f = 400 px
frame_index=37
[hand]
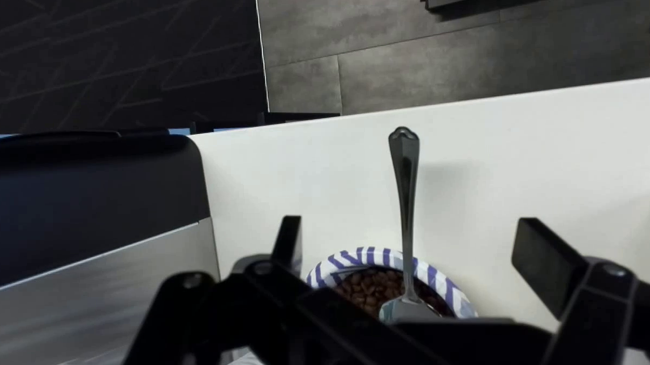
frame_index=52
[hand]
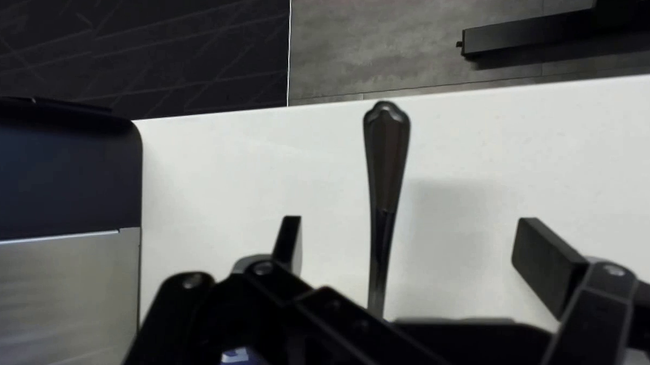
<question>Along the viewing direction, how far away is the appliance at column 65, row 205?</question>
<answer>About 253 millimeters.</answer>
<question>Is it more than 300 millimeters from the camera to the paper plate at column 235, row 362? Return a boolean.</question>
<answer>False</answer>
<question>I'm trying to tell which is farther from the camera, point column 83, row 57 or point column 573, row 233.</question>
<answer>Point column 83, row 57.</answer>
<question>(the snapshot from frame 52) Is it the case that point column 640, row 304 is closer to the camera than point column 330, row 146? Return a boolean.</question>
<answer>True</answer>
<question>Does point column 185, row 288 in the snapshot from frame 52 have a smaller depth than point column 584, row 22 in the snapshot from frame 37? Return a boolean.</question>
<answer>True</answer>
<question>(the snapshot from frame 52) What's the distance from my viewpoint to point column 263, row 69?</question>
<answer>About 1357 millimeters.</answer>
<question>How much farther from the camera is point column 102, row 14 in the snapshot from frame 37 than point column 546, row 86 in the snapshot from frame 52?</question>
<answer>1484 millimeters.</answer>
